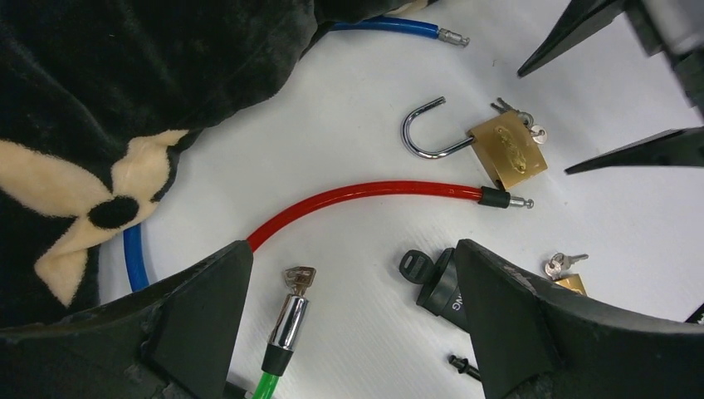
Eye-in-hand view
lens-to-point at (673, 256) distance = 34.5 cm
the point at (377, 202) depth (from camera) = 32.8 cm
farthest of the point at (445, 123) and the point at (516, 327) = The point at (445, 123)
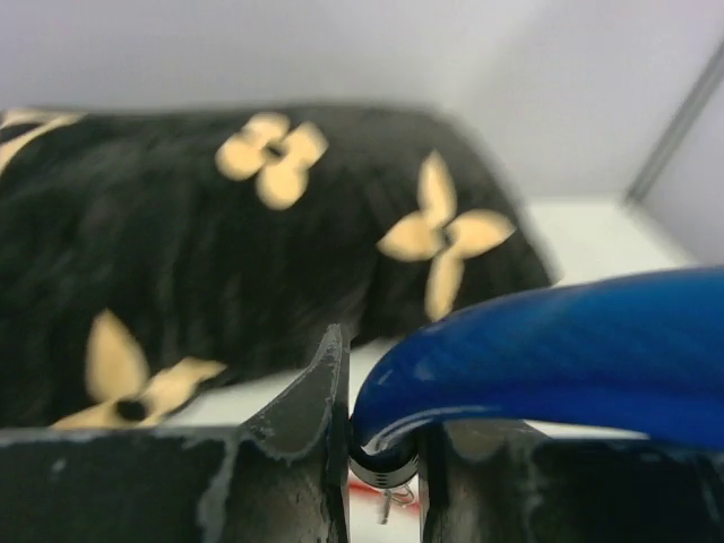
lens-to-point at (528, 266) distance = 55.0 cm
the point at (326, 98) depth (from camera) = 67.9 cm
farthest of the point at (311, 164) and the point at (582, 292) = The point at (311, 164)
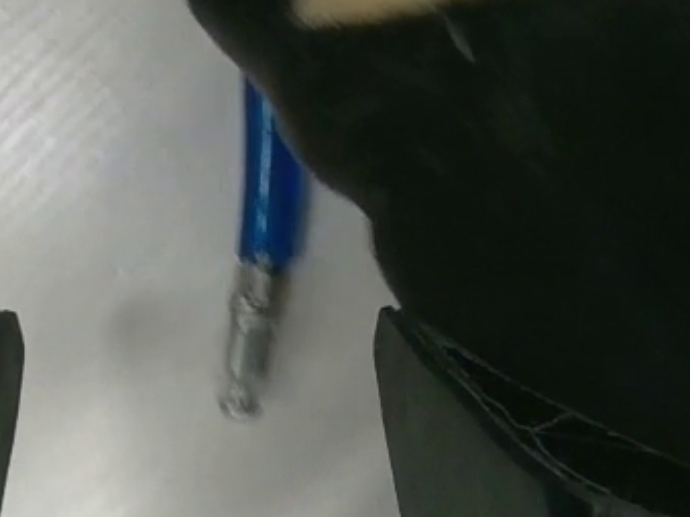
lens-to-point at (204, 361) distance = 19.0 cm
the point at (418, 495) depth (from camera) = 12.3 cm
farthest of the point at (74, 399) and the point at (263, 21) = The point at (74, 399)
